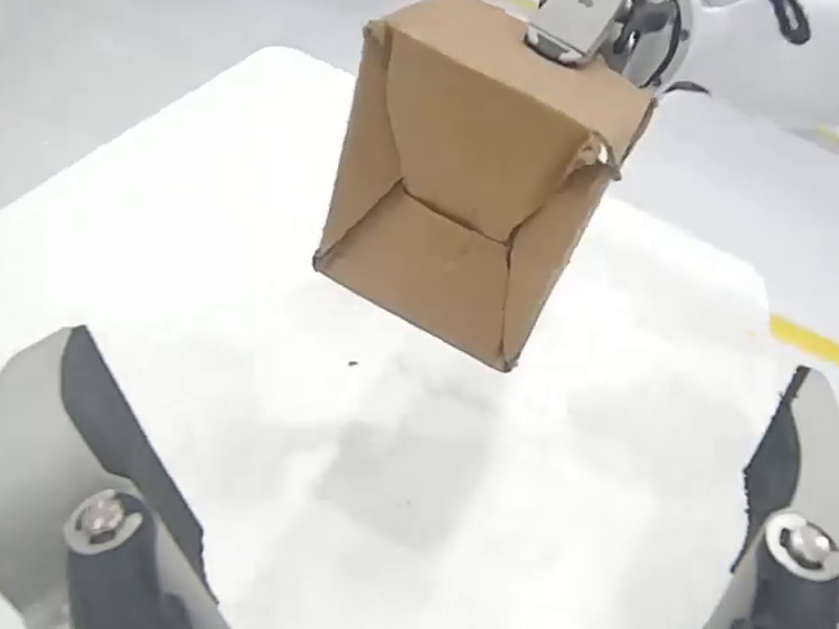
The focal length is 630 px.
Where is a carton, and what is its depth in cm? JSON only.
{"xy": [466, 192], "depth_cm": 18.4}
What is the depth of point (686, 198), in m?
2.045
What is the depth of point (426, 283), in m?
0.205
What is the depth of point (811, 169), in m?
2.467
